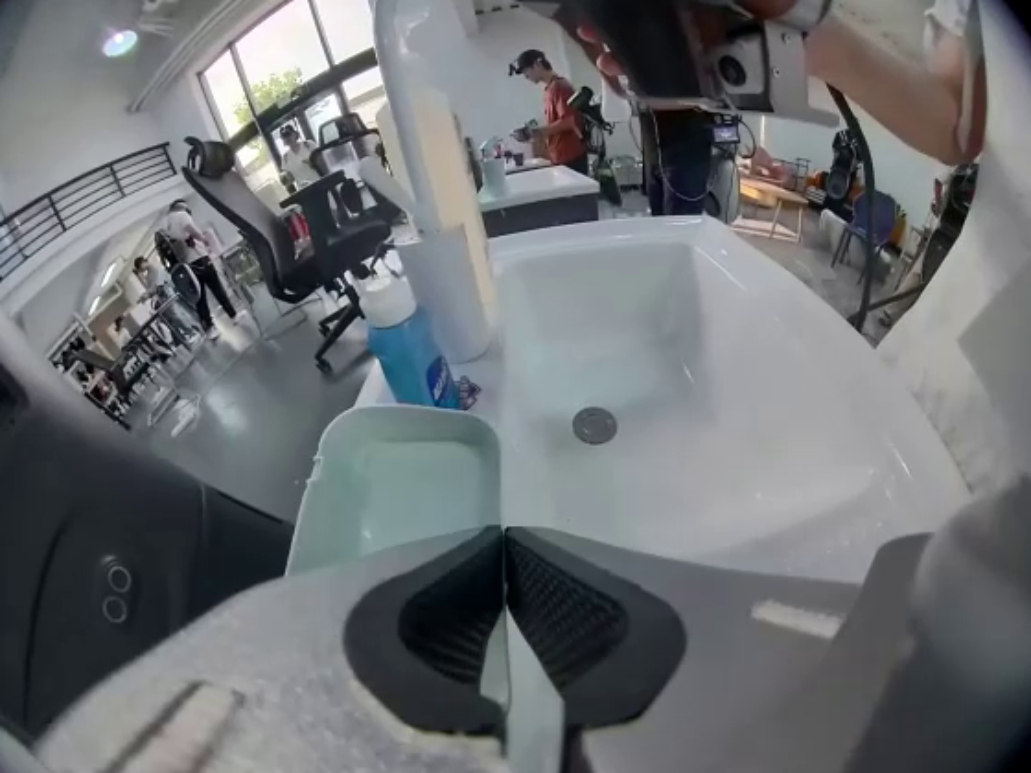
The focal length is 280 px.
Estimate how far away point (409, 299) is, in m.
0.136
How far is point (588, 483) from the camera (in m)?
0.307
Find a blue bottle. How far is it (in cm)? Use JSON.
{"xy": [402, 339], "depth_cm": 14.0}
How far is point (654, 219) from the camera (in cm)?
36.7
